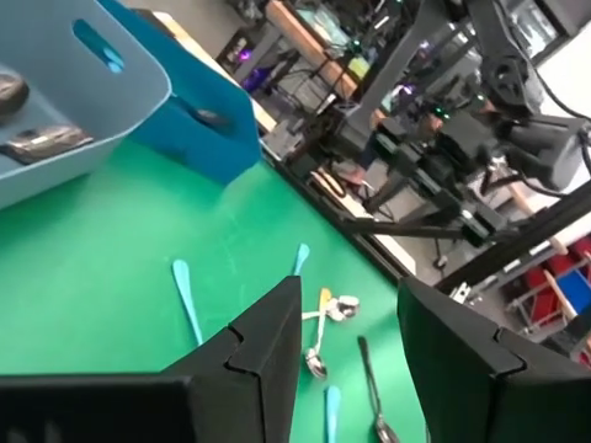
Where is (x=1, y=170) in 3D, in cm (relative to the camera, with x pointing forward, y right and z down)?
(33.6, -24.1, -4.2)

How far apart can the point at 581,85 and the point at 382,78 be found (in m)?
4.45

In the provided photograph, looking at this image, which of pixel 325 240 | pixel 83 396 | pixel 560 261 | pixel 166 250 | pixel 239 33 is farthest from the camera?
pixel 560 261

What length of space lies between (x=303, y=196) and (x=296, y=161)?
2.46 inches

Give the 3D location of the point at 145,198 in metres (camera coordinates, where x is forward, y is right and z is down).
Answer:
(0.441, -0.162, -0.025)

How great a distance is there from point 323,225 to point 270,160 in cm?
14.9

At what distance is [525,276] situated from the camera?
415.0 centimetres

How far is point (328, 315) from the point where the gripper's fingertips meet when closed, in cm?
44.4

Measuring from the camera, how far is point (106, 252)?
1.190 ft

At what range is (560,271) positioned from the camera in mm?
4069

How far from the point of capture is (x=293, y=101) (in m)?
3.02

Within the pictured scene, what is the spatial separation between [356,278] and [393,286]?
4.90 inches

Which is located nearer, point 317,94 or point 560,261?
point 317,94

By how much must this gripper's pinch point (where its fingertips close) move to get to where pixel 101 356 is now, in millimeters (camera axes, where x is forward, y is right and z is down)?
(193, -160, 81)

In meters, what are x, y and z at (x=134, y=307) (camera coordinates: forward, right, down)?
(0.347, -0.137, 0.073)

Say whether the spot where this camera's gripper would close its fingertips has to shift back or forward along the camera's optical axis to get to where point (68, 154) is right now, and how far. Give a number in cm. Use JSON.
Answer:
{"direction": "forward", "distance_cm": 19.2}

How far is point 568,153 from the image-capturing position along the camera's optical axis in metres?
0.41

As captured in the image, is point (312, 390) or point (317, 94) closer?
point (312, 390)

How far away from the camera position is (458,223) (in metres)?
0.45

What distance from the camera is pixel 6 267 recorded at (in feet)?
0.97

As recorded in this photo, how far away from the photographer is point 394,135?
1.507ft

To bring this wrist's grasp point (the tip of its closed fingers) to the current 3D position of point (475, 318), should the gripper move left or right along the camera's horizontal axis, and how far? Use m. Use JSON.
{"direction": "right", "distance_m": 0.020}

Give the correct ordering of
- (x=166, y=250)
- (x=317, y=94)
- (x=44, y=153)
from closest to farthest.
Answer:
(x=44, y=153) < (x=166, y=250) < (x=317, y=94)

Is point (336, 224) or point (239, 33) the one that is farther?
point (239, 33)

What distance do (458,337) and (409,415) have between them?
0.53 m

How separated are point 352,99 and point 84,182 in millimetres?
431

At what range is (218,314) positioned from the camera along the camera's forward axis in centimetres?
40.7
